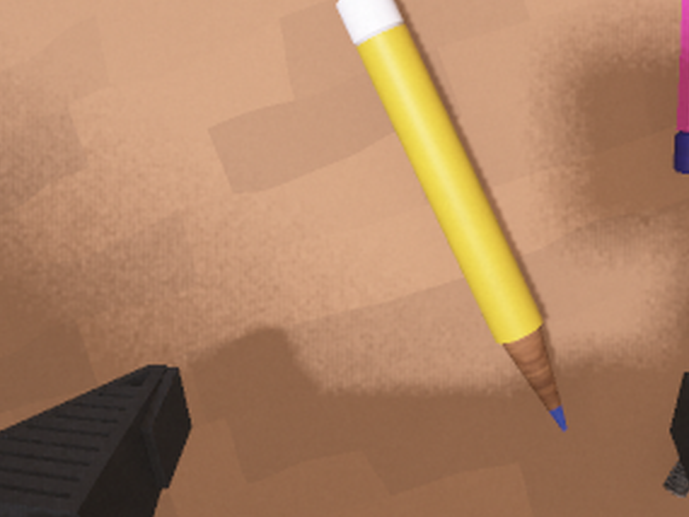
The estimated depth of pixel (x=397, y=477) from the camera is 196 millimetres.
Of pixel (x=61, y=394) and pixel (x=586, y=71), nearest the camera position is pixel (x=586, y=71).
Judging by eye, pixel (x=37, y=105) is 188 millimetres from the camera.
Pixel (x=329, y=293) and the marker at (x=450, y=184) sit about 43 millimetres from each other.
Judging by eye, the marker at (x=450, y=184) is 167 millimetres from the camera.
The camera sees pixel (x=230, y=320) at a depth of 193 millimetres.
